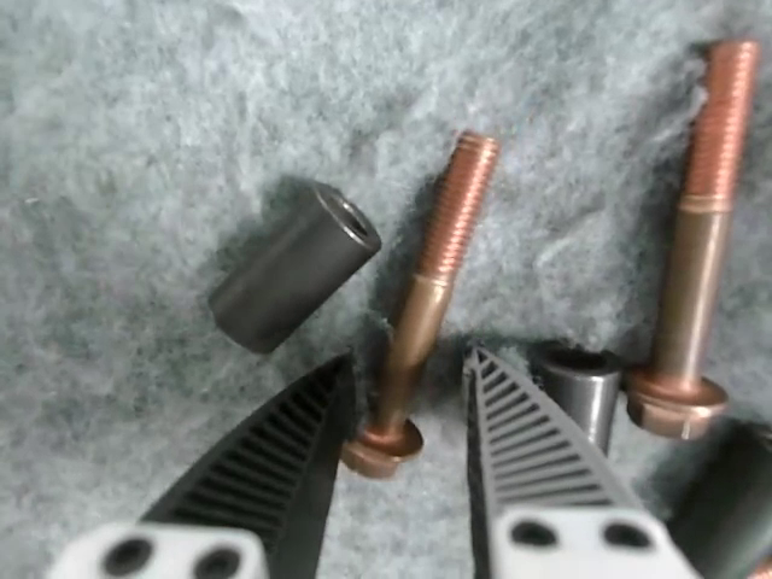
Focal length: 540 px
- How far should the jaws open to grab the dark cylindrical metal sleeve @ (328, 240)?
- 0.6 inches
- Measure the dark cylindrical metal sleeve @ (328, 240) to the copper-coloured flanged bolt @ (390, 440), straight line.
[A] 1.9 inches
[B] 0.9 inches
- [A]
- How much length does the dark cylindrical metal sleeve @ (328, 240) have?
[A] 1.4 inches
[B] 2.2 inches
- [A]
